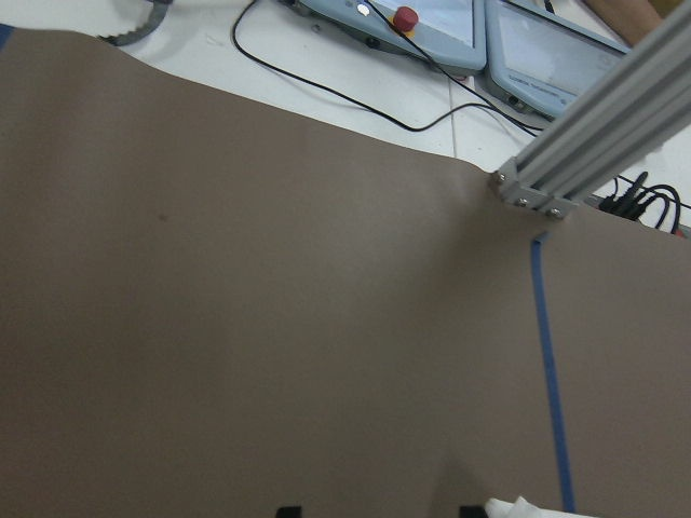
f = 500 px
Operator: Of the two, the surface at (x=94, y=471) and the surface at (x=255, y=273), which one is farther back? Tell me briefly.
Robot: That would be the surface at (x=255, y=273).
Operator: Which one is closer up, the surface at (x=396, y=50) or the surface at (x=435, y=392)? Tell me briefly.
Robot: Pretty sure it's the surface at (x=435, y=392).
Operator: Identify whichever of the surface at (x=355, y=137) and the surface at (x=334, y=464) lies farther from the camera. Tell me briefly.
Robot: Looks like the surface at (x=355, y=137).
